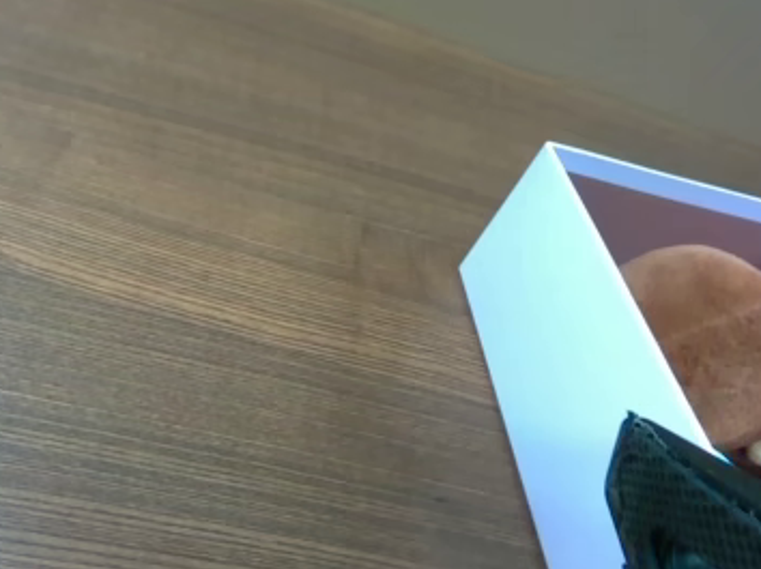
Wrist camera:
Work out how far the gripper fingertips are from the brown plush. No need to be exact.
Approx. 26 centimetres.
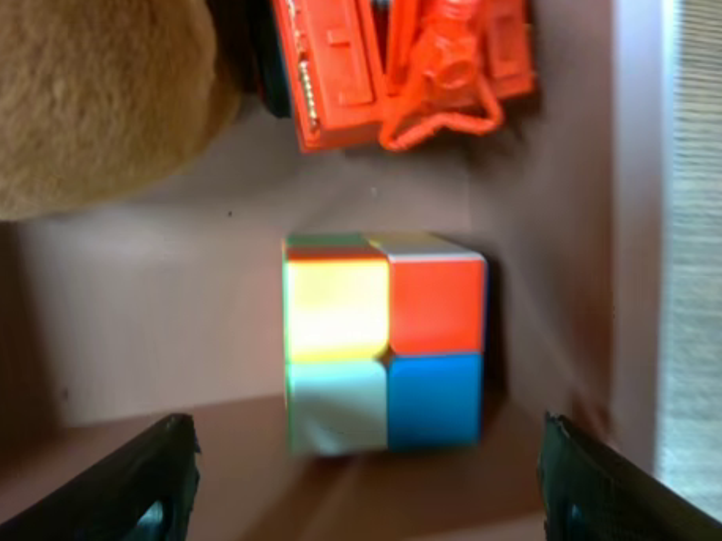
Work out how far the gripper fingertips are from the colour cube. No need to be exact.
Approx. 4 centimetres.
